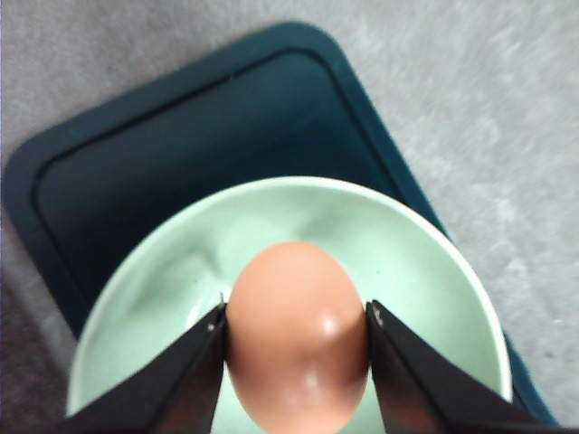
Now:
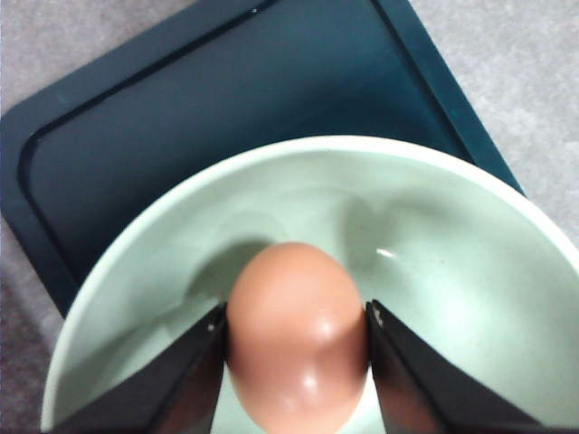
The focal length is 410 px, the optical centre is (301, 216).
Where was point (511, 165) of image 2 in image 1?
[432, 200]
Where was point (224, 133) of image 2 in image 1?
[209, 167]
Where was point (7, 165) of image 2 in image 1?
[20, 187]
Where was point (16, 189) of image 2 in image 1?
[27, 207]
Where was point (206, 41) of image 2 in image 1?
[197, 93]
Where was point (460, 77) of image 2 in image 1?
[393, 132]
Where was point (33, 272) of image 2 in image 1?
[37, 279]
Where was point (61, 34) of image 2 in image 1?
[72, 80]
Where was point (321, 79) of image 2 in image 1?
[288, 128]
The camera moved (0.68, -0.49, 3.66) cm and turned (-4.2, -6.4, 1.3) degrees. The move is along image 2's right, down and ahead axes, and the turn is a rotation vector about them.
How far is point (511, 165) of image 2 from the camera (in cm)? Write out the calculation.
Match in image 1: (432, 200)
Lens distortion: small
Corrected for the turn = (432, 200) rotated by (4.2, 6.4, -1.3) degrees = (485, 165)
Disparity in x = 485 - 511 = -26 px
Pixels from centre = 485 - 301 = 184 px
Depth = (focal length · move right - pixels from centre · move ahead) / disparity = (410 · 0.68 - 184 · 3.66) / (-26) = (278.8 - 673.44) / (-26) = -394.64 / (-26) = 15.2 cm
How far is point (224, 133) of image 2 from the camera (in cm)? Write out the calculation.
Match in image 1: (209, 167)
Lens distortion: small
Corrected for the turn = (209, 167) rotated by (4.2, 6.4, -1.3) degrees = (254, 139)
Disparity in x = 254 - 224 = 30 px
Pixels from centre = 254 - 301 = -47 px
Depth = (focal length · move right - pixels from centre · move ahead) / disparity = (410 · 0.68 - (-47) · 3.66) / 30 = (278.8 - (-172.02)) / 30 = 450.82 / 30 = 15.0 cm
